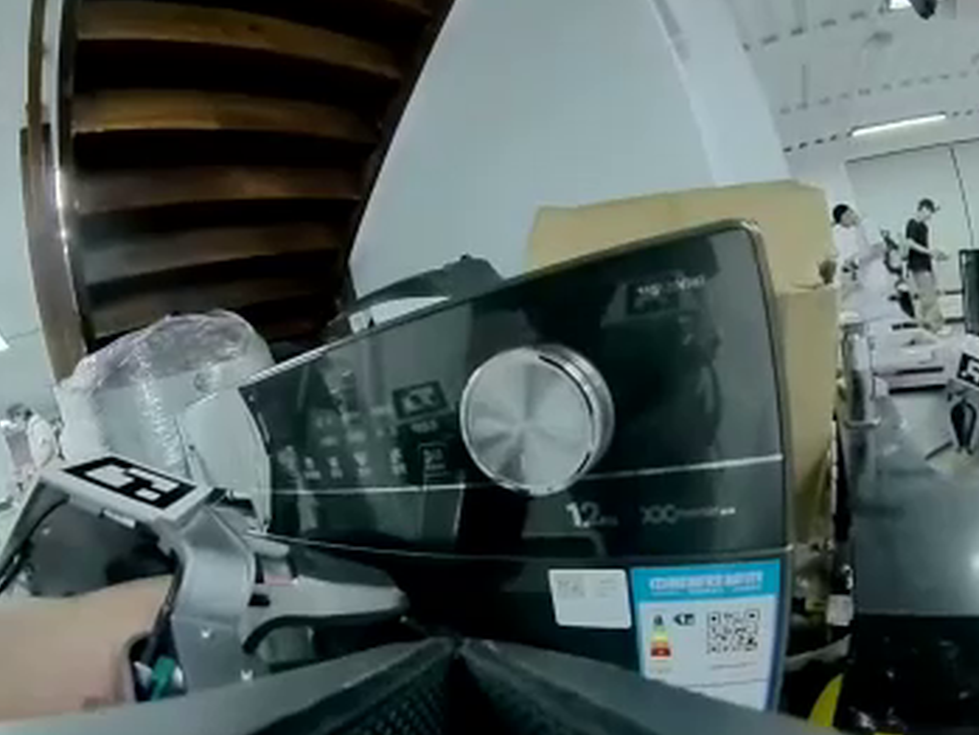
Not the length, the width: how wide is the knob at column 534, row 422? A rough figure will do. 7 centimetres
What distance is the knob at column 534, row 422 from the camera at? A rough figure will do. 17 centimetres
